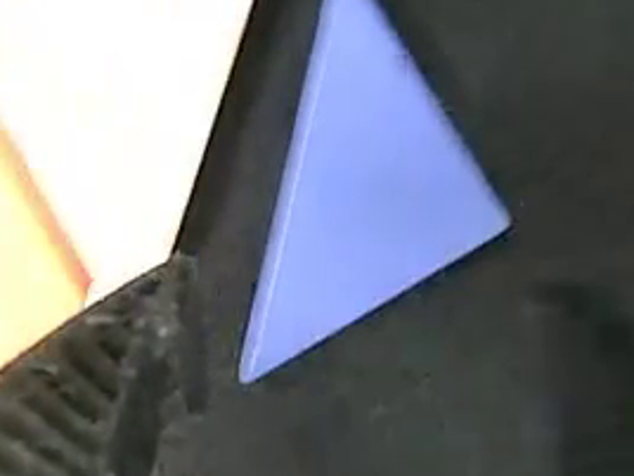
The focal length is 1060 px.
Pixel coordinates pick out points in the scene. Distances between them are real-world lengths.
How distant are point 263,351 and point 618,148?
0.207 feet

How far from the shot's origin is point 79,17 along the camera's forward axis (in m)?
0.152

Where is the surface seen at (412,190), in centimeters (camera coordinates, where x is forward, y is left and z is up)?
(15.5, -1.4, 0.7)

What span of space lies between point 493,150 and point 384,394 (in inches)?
1.70

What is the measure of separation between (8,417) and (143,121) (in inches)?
2.51

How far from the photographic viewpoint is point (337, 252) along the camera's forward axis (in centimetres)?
15.8

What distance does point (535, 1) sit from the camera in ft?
0.516

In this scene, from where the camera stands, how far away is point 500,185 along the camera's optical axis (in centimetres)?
16.5

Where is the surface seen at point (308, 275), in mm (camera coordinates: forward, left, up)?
(160, 1, -6)

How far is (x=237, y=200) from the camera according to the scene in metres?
0.164

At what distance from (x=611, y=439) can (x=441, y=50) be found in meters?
0.075

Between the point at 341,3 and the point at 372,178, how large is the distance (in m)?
0.026

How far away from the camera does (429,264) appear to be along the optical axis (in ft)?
0.521

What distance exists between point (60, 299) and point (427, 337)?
0.057m

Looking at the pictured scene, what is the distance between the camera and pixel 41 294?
0.161 metres

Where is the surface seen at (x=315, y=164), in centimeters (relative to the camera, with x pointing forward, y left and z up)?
(15.5, 0.0, 1.1)

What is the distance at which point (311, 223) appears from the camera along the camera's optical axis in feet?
0.517

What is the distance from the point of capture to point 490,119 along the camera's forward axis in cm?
16.2
